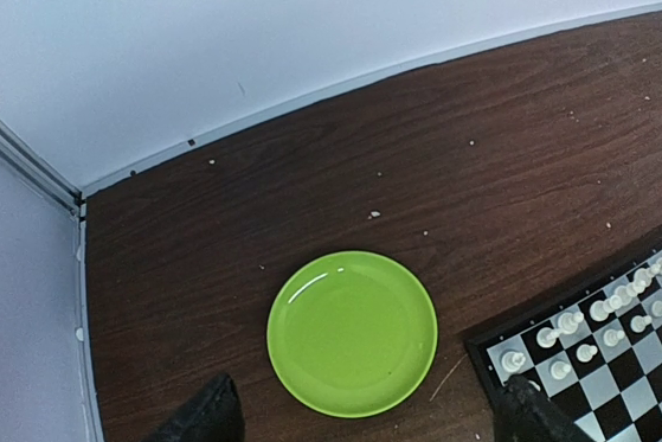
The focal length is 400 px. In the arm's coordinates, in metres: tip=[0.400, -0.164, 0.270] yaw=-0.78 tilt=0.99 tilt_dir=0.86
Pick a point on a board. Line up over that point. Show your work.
Board: at (653, 396)
Going straight down, the gripper lands at: (399, 410)
Error right in the picture: about 0.236 m
Error up in the picture: about -0.020 m (as if seen from straight overhead; perspective puts the point's pixel above the landing spot)
Picture right, in the arm's axes = (cos(yaw), sin(yaw)) = (cos(-0.78), sin(-0.78)) = (0.711, -0.703)
Picture up, in the arm's axes = (-sin(yaw), cos(yaw)) = (0.703, 0.711)
Move = error right * picture right + error up * picture up = 0.236 * (0.711, -0.703) + (-0.020) * (0.703, 0.711) = (0.154, -0.180) m
Target = tip + move = (0.400, -0.164) + (0.154, -0.180) = (0.554, -0.344) m
Distance to move = sqrt(0.154^2 + (-0.180)^2) = 0.237 m
Already lined up (within 0.02 m)? 0.237 >= 0.02, so no
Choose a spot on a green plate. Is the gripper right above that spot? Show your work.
Green plate: at (352, 327)
Going straight down, the gripper lands at: (399, 410)
Error right in the picture: about -0.041 m
Error up in the picture: about 0.075 m
Picture right, in the arm's axes = (cos(yaw), sin(yaw)) = (cos(-0.78), sin(-0.78)) = (0.711, -0.703)
Picture up, in the arm's axes = (-sin(yaw), cos(yaw)) = (0.703, 0.711)
Move = error right * picture right + error up * picture up = -0.041 * (0.711, -0.703) + 0.075 * (0.703, 0.711) = (0.024, 0.082) m
Target = tip + move = (0.400, -0.164) + (0.024, 0.082) = (0.424, -0.082) m
Distance to move = sqrt(0.024^2 + 0.082^2) = 0.085 m
Lined up (within 0.02 m)? 0.085 >= 0.02, so no
